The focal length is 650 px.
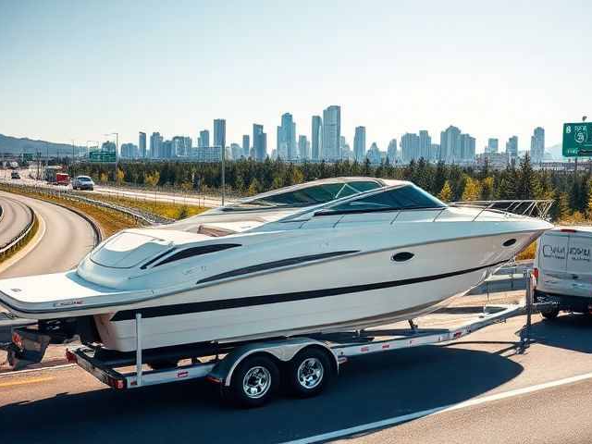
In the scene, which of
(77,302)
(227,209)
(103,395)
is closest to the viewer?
(77,302)

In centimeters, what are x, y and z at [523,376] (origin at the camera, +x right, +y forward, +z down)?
(345, 987, 236)

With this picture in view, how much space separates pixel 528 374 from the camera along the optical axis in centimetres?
1001

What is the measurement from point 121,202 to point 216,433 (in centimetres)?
5572

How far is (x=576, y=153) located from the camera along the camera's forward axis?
1940 inches

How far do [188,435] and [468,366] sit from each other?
5.01 m

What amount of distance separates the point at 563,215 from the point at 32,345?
53241 millimetres

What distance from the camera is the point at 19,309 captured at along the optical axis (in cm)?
761

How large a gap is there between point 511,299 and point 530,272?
4.56 metres

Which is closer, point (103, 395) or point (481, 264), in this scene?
point (103, 395)

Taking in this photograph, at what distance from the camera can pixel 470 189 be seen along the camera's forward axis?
63.8 meters

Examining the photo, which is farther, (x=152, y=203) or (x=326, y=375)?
(x=152, y=203)

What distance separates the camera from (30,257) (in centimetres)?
2996

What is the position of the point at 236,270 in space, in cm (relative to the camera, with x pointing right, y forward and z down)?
(-79, 863, 64)

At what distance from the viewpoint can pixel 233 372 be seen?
827cm

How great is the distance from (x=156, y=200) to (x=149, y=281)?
56859mm

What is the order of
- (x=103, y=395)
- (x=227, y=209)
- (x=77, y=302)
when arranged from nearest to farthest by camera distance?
1. (x=77, y=302)
2. (x=103, y=395)
3. (x=227, y=209)

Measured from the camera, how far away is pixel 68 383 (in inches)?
377

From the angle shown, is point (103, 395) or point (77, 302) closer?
point (77, 302)

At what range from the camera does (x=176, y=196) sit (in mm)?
72256

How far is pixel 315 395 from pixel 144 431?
2406 mm

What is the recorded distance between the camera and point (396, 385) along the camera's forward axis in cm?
952

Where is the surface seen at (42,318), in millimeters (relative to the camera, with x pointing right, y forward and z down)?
(-2937, 7614, 1119)
